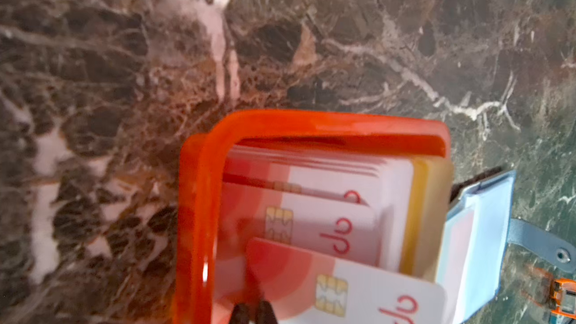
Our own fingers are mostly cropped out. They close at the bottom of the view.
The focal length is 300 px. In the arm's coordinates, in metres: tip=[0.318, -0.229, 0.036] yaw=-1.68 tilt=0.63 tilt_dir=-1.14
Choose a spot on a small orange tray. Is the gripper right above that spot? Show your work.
Small orange tray: at (194, 294)
Where the gripper would land: (215, 284)
Gap right in the picture ≈ -0.024 m
Gap up in the picture ≈ 0.026 m, after correcting for the viewing angle (in raw pixels, the point is below the landing spot)
Picture right, in the arm's axes = (cos(yaw), sin(yaw)) = (cos(-1.68), sin(-1.68)) = (-0.109, -0.994)
Picture up, in the arm's axes = (-sin(yaw), cos(yaw)) = (0.994, -0.109)
Move = gap right × picture right + gap up × picture up = -0.024 × (-0.109, -0.994) + 0.026 × (0.994, -0.109) = (0.028, 0.021) m
Target = tip + move = (0.318, -0.229) + (0.028, 0.021) = (0.346, -0.208) m
Distance to move = √(0.028² + 0.021²) = 0.035 m
Lined up (within 0.02 m)? 0.035 ≥ 0.02, so no
